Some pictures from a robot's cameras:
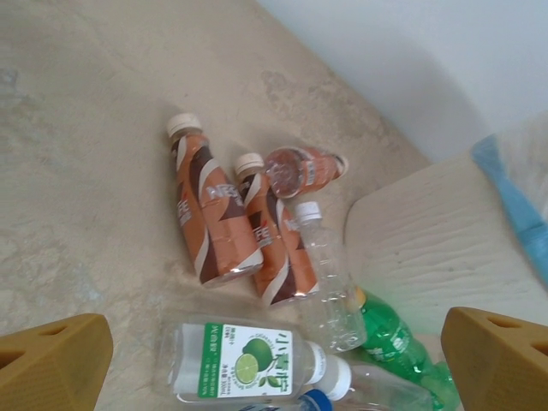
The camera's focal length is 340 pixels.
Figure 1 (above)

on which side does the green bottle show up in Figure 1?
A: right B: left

A

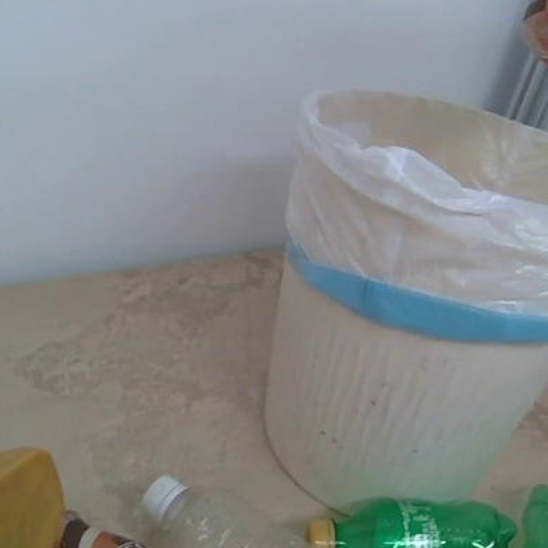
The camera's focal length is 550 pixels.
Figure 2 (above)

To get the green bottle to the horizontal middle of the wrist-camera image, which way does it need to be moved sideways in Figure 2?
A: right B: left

B

